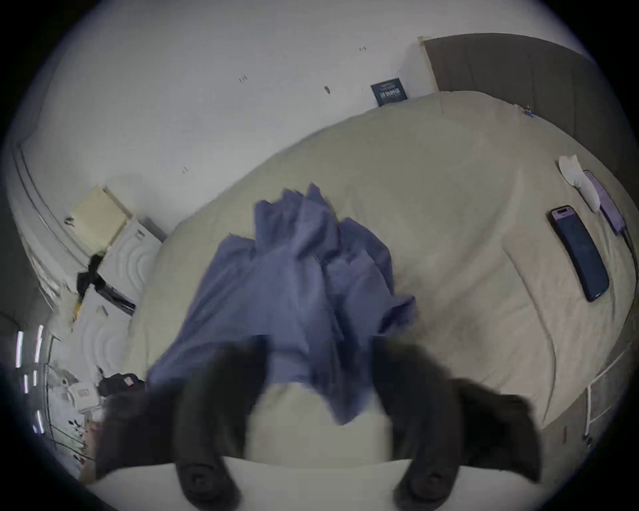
(1) the camera and the surface at column 210, row 174 less than 550 millimetres apart? Reply YES or NO.
Solution: NO
(2) In this picture, how far from the camera is the surface at column 189, row 146?
Solution: 831 millimetres
(3) please estimate depth for the surface at column 267, row 262
Solution: 306 millimetres
(4) the surface at column 460, row 193 further than 100 millimetres from cam
Reply YES or NO.
Solution: YES
(5) Is the surface at column 158, row 237 nearer the camera than the surface at column 311, row 105, or is it the reverse?
Solution: The surface at column 311, row 105
(6) Let me know whether the surface at column 211, row 214 is farther from the camera than 1200 millimetres. Reply YES or NO.
Solution: NO
